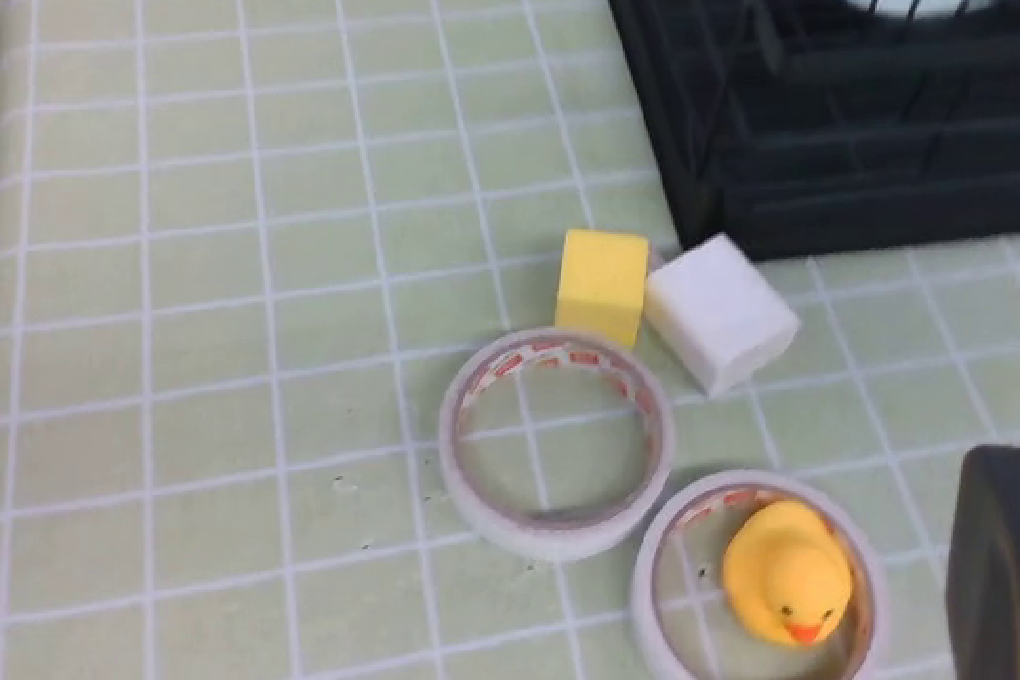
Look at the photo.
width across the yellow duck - 5 centimetres
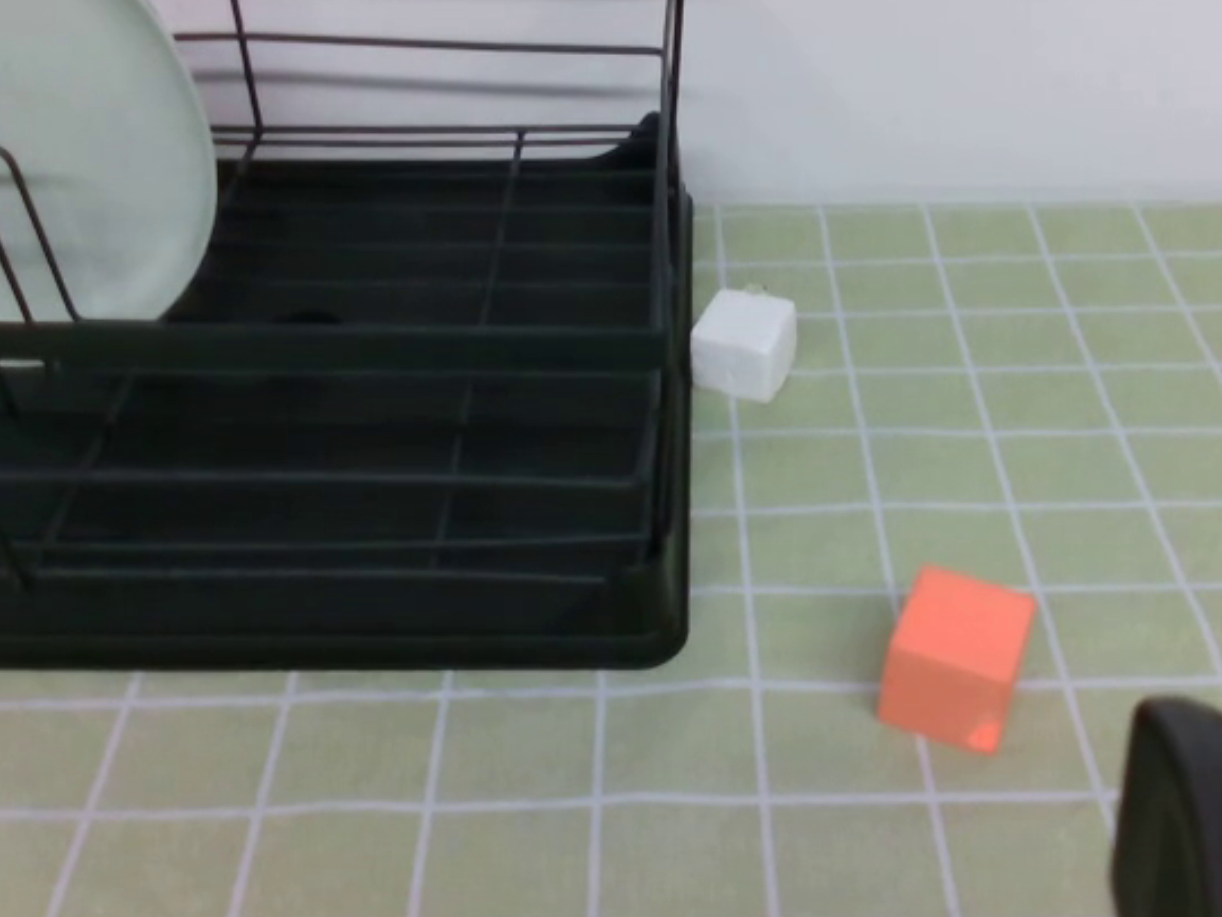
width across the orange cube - 4 centimetres
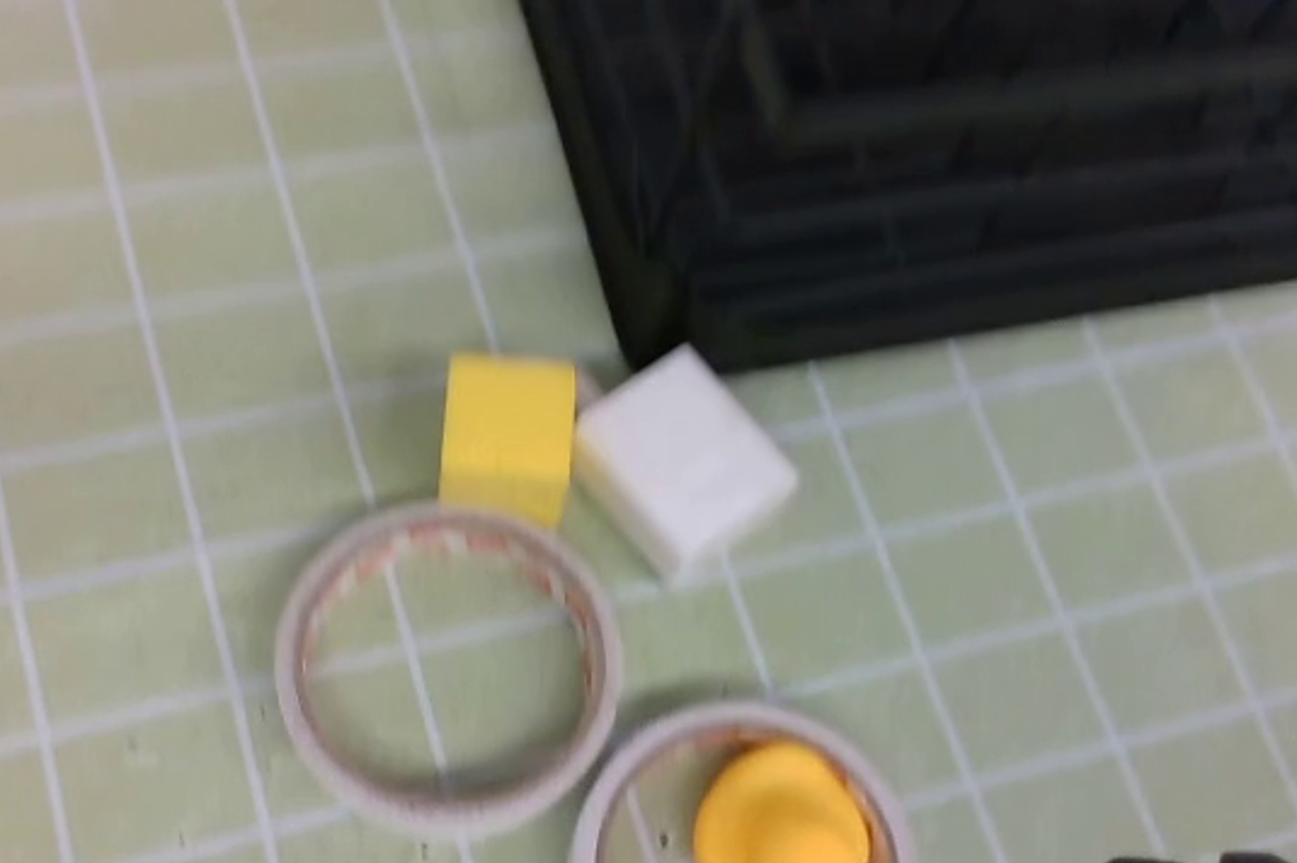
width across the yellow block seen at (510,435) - 4 centimetres
